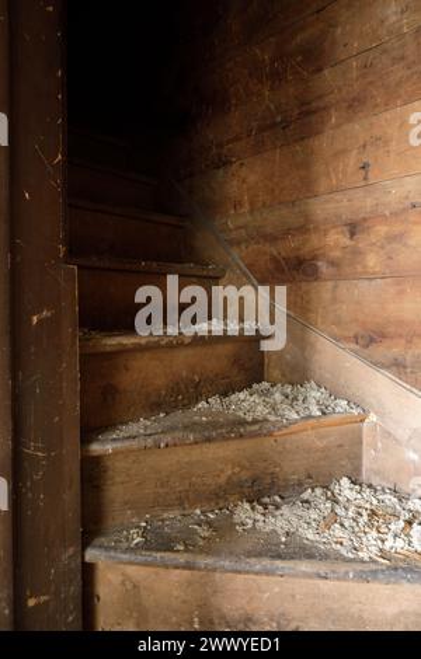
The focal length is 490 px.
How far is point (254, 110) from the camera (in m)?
1.787
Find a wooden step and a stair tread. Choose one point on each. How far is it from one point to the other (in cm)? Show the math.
Wooden step: pixel (209, 463), depth ≈ 127.3 cm
Stair tread: pixel (201, 431), depth ≈ 126.0 cm
Difference across the image ≈ 8.9 cm
Depth difference = 127.3 - 126.0 = 1.3 cm
Straight-line distance = √(difference across the image² + depth difference²) = √(8.9² + 1.3²) = 9.0 cm
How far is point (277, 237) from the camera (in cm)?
171.6
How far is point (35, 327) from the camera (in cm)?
106.4
